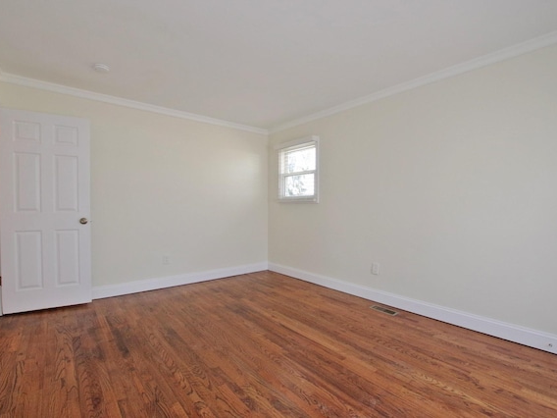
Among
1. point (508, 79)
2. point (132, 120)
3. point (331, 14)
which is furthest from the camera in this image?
point (132, 120)

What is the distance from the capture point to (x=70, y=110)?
3.17 m

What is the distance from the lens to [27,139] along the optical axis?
285cm

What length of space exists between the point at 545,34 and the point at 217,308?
3.69 metres

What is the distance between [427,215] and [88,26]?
335 centimetres

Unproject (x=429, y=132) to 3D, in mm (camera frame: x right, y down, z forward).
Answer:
(1513, -766, 2988)

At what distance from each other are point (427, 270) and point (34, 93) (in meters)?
4.49

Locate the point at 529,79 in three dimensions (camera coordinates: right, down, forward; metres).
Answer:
(2.00, -1.03, 2.40)

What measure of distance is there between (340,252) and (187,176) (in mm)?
2352

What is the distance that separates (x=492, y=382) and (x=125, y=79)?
13.0 ft

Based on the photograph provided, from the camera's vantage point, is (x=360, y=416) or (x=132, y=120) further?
(x=132, y=120)

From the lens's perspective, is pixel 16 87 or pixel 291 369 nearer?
pixel 291 369

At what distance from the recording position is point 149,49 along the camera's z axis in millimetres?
2386

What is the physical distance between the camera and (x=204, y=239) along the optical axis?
4254mm

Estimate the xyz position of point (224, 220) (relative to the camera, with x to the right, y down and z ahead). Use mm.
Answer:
(-848, 175, 4471)

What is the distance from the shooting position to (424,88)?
3.01 metres

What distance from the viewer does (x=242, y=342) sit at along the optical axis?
237 cm

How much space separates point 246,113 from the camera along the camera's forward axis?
4.03m

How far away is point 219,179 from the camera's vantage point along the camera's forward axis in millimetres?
4387

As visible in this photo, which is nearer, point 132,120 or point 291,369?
point 291,369

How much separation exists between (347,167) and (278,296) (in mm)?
1853

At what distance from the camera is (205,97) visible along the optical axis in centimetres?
344

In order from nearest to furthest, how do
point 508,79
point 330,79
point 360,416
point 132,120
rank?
point 360,416
point 508,79
point 330,79
point 132,120
